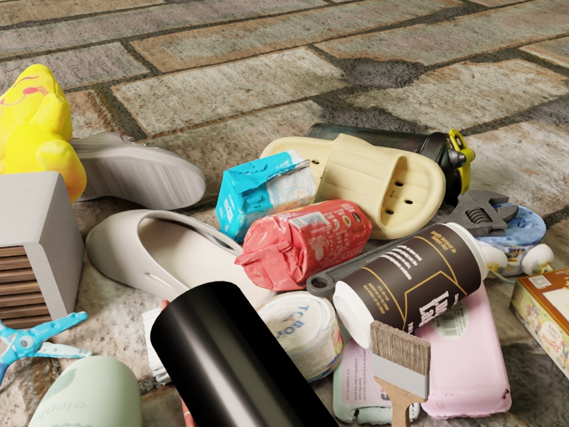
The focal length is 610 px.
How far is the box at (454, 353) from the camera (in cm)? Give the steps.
Opposite edges: (334, 379), (508, 379)
Physical size parallel to the image plane ≈ 16.5 cm
Size in the image = 508 - 334 = 174 px
Distance = focal length × physical size / size in the image = 610 × 16.5 / 174 = 57.8 cm
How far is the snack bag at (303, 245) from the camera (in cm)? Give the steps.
Opposite edges: (234, 262), (372, 226)
Physical size parallel to the image plane ≈ 14.9 cm
Size in the image = √((372 - 234)² + (262 - 226)²) = 143 px
Distance = focal length × physical size / size in the image = 610 × 14.9 / 143 = 63.6 cm
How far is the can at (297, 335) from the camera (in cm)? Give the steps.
Opposite edges: (278, 294), (333, 370)
Physical size parallel to the image plane ≈ 8.6 cm
Size in the image = √((333 - 278)² + (370 - 294)²) = 94 px
Distance = focal length × physical size / size in the image = 610 × 8.6 / 94 = 55.8 cm
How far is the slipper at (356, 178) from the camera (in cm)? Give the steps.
Opposite edges: (277, 138), (417, 231)
Physical size parallel to the image plane ≈ 20.2 cm
Size in the image = √((417 - 277)² + (231 - 138)²) = 168 px
Distance = focal length × physical size / size in the image = 610 × 20.2 / 168 = 73.3 cm
